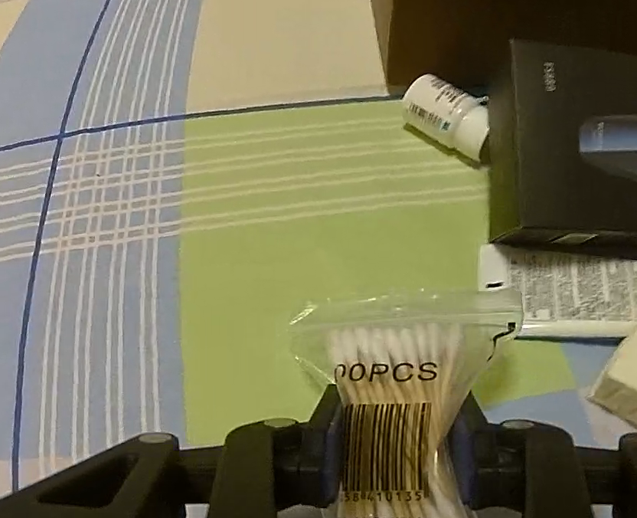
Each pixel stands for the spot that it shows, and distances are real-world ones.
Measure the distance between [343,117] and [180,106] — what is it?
0.090 meters

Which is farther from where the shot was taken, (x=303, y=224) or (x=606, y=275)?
(x=303, y=224)

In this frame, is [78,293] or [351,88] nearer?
[78,293]

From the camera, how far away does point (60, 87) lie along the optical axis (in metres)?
0.313

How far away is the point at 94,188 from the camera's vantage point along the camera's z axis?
269mm

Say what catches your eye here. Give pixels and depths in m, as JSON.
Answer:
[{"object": "black shaver box", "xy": [627, 152], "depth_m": 0.201}, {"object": "white tube", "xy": [635, 292], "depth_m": 0.206}, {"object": "small white bottle", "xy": [445, 115], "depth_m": 0.263}]

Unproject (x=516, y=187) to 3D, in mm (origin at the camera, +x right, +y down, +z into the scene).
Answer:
(74, -27, 206)

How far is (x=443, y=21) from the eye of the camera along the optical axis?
26.1 centimetres

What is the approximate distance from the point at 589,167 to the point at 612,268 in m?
0.047

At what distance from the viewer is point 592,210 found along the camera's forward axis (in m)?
0.201

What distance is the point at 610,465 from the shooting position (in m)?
0.088

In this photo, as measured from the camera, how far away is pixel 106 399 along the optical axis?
0.208m

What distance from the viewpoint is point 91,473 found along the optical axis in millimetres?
87

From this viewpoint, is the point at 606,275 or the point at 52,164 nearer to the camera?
the point at 606,275

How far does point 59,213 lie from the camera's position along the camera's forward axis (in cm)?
26.1

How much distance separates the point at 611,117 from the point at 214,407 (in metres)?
0.192

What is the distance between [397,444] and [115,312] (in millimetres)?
149

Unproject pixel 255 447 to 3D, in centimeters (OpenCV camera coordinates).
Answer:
(-1.2, 3.3, 9.6)
